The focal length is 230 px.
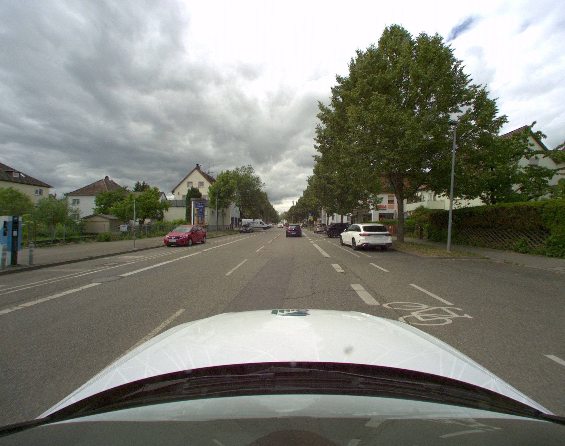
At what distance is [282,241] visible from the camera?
19682 millimetres

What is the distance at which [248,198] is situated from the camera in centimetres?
4173

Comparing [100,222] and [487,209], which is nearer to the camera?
[487,209]

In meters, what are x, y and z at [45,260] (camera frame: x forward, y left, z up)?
(9.57, 9.62, -1.49)

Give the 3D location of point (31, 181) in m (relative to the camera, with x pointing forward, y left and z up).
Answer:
(47.43, 50.65, 8.22)

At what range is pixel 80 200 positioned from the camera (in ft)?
141

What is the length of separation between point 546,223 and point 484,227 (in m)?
3.18

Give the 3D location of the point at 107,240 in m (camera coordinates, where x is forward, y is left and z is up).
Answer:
(17.36, 12.93, -1.28)

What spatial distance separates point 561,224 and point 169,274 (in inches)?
547

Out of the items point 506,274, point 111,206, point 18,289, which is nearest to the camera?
point 18,289

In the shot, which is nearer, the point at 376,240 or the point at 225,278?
the point at 225,278

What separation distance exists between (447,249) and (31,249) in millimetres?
17132

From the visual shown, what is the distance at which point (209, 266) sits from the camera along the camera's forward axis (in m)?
8.47

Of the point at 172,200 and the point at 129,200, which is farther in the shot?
the point at 172,200

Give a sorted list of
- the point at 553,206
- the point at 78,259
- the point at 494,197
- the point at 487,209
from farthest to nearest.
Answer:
1. the point at 494,197
2. the point at 487,209
3. the point at 78,259
4. the point at 553,206

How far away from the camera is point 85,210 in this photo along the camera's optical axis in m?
42.9

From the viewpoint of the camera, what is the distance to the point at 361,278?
20.8ft

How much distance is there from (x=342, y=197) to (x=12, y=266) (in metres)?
29.6

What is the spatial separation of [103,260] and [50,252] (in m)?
3.52

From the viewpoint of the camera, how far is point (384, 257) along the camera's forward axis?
32.3 feet

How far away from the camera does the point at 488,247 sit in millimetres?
11547

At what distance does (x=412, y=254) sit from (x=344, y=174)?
9510 mm

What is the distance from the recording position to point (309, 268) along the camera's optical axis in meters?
7.80
